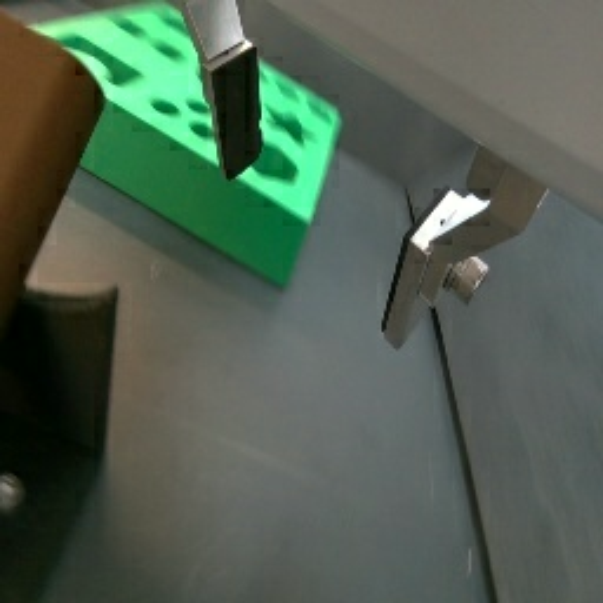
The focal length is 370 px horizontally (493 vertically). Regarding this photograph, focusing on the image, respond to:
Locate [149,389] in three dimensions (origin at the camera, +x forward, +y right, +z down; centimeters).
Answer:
(19.4, -7.7, 3.5)

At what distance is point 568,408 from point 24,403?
0.985 feet

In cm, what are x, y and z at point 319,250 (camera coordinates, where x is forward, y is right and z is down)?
(34.1, 2.3, -3.5)

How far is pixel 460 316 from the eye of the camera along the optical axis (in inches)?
12.82

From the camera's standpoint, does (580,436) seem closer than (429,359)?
Yes

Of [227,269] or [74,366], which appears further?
[227,269]

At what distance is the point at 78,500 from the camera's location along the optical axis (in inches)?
5.99

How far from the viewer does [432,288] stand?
0.396 feet

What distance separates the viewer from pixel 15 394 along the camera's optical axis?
151 mm

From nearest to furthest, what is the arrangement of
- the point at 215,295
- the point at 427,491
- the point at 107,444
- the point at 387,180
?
the point at 107,444, the point at 427,491, the point at 215,295, the point at 387,180

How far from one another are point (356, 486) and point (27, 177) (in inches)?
7.38

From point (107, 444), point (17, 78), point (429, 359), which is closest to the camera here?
point (17, 78)

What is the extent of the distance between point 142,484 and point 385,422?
15.3 cm

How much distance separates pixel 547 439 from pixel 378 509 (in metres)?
0.12

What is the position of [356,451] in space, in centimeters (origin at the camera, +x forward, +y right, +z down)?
(22.4, 3.8, 6.9)

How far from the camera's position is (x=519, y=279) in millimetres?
318

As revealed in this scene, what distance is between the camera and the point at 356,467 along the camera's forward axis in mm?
217

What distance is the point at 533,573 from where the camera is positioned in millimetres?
191

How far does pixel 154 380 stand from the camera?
0.652ft

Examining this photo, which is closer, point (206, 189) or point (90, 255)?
point (90, 255)

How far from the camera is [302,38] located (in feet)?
1.54

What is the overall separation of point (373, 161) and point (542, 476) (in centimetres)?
37.1

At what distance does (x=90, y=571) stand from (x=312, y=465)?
110mm
